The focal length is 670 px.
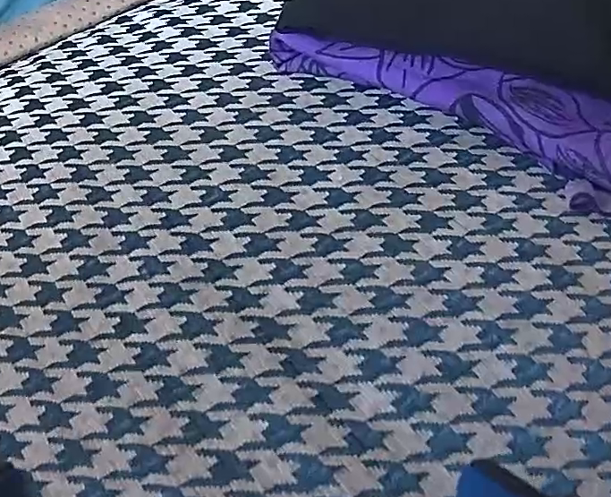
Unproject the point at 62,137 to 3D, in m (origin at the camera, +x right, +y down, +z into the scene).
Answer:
(-0.149, -0.071, 0.393)

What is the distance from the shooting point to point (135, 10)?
1.676 feet

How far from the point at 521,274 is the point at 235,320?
0.443ft

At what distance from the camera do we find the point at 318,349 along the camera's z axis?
282 mm

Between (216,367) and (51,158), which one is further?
(51,158)

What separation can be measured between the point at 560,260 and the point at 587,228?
2.9 centimetres

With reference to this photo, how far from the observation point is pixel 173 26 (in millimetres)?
476

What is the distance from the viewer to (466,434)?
25.0cm

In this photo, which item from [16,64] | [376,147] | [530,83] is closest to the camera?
[530,83]

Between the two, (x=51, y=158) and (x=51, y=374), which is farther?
(x=51, y=158)

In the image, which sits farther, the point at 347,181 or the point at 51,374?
the point at 347,181

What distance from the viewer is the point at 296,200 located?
0.35m

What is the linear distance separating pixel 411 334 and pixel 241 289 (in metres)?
0.08

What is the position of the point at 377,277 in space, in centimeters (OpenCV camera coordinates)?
(3.3, 1.3, 30.7)

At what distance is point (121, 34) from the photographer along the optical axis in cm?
48.0

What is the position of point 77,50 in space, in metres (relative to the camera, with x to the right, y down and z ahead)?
(-0.168, -0.152, 0.469)

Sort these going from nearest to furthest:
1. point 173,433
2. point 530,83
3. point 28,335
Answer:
point 173,433, point 28,335, point 530,83

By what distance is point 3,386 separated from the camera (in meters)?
0.28

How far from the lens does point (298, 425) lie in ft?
0.84

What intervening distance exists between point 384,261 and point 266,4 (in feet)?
0.87

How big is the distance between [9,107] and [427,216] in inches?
11.34

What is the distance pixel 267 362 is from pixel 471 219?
0.13 m

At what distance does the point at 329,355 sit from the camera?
28.0cm
